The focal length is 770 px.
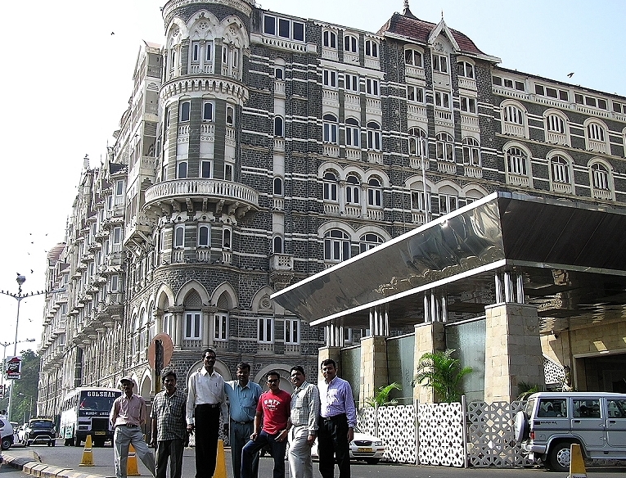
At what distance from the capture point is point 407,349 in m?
24.3

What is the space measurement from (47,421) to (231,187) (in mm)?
18156

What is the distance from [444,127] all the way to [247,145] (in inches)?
493

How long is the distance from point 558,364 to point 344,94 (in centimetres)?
2217

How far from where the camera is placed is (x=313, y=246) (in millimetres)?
41597

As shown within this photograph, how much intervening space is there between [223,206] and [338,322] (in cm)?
1303

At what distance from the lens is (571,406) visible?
1662 centimetres

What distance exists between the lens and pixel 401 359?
24.7m

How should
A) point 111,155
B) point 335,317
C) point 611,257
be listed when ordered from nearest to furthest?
1. point 611,257
2. point 335,317
3. point 111,155

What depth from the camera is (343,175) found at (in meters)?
43.3

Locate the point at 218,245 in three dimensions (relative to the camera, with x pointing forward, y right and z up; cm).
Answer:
(3916, -481, -35)

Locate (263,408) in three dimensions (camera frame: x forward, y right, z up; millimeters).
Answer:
(11491, -743, -2528)

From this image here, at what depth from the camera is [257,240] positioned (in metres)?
40.7

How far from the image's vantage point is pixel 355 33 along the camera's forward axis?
45.6 meters

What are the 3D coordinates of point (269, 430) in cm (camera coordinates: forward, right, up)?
(1136, -64, -281)

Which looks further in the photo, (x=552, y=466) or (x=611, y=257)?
(x=611, y=257)

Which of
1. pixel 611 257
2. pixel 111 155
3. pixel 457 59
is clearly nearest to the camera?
pixel 611 257

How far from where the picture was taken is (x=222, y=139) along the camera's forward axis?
4036 cm

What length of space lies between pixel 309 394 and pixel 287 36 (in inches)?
1417

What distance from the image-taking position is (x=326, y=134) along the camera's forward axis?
43690 mm

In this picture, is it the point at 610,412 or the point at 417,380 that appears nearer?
the point at 610,412

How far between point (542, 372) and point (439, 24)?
33.2 m
